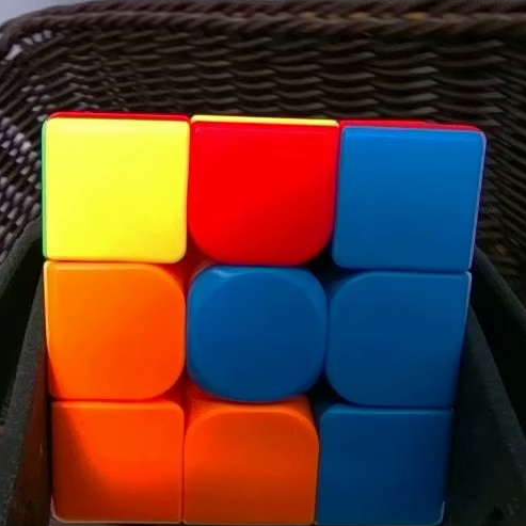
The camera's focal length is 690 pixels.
Operator: How wide must the gripper open to fit around the cube at x=255, y=320?
Robot: 1.9cm
Operator: Can you measure the cube at x=255, y=320 to the brown basket at x=298, y=32?
Robot: 19.1cm
Operator: For this image, determine the depth of the cube at x=255, y=320.
Robot: 9.6cm
Operator: Please report the distance between the lens and the brown basket at x=298, y=32.
Robot: 25.8cm
